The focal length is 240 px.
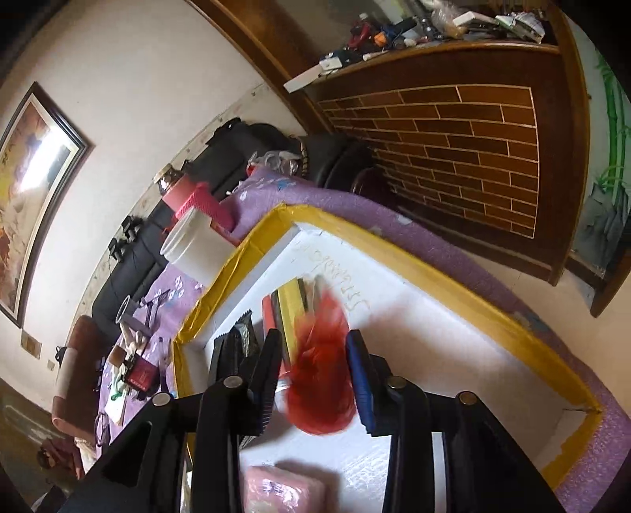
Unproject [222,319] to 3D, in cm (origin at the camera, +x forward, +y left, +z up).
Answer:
(28.3, 11.0, -5.8)

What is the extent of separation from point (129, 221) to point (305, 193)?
150.3 centimetres

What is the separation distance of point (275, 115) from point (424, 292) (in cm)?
171.3

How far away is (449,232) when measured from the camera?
929mm

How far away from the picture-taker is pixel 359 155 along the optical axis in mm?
981

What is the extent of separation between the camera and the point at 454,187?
0.714m

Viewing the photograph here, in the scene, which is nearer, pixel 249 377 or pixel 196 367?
pixel 249 377

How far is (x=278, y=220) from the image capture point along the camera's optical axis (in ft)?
0.882

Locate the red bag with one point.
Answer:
(319, 375)

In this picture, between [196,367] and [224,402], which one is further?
[196,367]

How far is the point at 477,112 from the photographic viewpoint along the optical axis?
40.4 cm

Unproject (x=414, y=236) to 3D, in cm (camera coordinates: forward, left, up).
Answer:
(20.5, -9.3, 3.3)

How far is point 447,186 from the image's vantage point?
2.426 ft

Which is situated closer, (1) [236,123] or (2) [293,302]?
(2) [293,302]

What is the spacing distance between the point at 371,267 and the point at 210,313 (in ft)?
0.656

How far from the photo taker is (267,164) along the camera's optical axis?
1064 millimetres

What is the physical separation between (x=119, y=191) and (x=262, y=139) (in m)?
1.024

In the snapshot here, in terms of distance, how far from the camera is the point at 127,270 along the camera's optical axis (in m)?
1.217

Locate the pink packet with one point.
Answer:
[284, 490]
